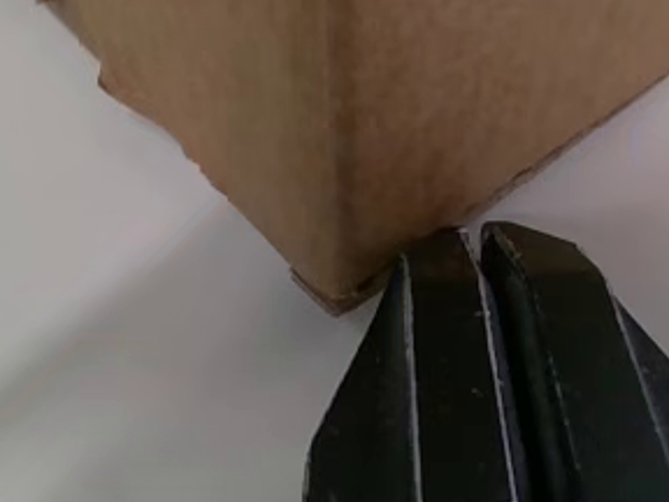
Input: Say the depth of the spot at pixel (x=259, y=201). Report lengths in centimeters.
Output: approx. 9.7 cm
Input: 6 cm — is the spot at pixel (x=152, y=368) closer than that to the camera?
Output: no
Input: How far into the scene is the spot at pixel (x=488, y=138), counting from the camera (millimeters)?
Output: approx. 91 mm
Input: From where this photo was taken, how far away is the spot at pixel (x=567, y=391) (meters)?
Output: approx. 0.065 m
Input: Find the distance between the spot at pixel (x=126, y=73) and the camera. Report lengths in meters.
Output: approx. 0.111 m
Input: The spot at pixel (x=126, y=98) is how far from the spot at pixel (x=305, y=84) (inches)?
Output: approx. 2.1 in
